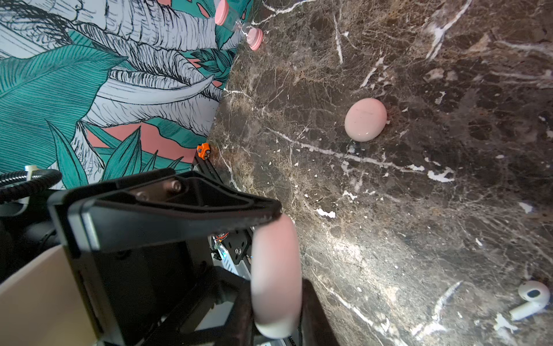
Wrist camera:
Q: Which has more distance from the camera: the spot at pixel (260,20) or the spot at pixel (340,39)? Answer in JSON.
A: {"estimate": "spot at pixel (260,20)"}
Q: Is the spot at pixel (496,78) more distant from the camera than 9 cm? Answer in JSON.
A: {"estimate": true}
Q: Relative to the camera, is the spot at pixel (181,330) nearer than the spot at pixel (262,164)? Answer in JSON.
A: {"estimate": true}
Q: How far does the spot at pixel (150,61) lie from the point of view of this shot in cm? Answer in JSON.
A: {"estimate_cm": 49.0}
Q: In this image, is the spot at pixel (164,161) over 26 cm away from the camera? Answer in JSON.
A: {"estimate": true}
